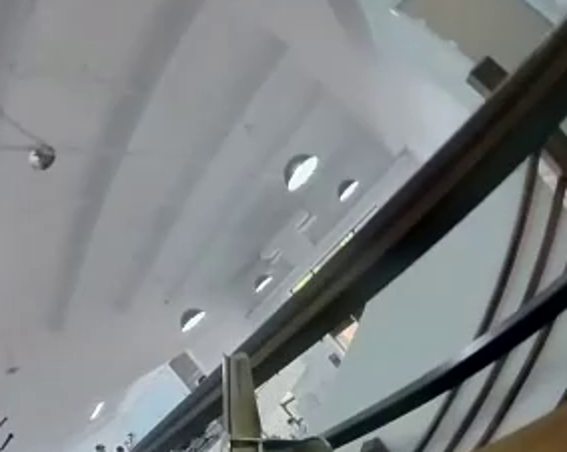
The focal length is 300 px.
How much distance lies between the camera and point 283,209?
720.0cm

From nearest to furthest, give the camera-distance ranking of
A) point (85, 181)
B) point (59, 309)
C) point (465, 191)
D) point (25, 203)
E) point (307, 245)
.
point (465, 191) → point (25, 203) → point (85, 181) → point (59, 309) → point (307, 245)

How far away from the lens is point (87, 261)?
387.6 centimetres

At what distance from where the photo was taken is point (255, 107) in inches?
183.27

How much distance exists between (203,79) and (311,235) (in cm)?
480.9

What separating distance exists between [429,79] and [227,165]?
3.225m

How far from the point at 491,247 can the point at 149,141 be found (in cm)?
364.9

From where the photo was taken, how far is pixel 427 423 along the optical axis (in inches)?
69.31

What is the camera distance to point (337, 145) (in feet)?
22.411

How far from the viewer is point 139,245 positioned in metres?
4.650

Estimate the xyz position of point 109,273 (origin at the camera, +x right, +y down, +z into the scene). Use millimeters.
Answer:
(-2827, 649, 4398)

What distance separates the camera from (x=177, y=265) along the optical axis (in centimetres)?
577.6

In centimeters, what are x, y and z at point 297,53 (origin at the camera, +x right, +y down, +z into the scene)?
(24.5, -239.9, 421.5)

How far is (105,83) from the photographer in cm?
271.2

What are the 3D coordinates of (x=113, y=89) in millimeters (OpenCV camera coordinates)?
(-1634, -1492, 2821)

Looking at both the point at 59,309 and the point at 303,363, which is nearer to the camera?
the point at 59,309

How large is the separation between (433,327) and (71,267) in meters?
4.439

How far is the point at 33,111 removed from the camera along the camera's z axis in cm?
223.0

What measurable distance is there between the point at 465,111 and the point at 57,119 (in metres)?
3.661

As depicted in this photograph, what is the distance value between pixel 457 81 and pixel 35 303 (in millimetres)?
5604

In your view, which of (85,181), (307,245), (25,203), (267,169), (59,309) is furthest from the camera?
(307,245)

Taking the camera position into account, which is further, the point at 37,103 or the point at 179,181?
the point at 179,181

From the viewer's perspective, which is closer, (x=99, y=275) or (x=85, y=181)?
(x=85, y=181)
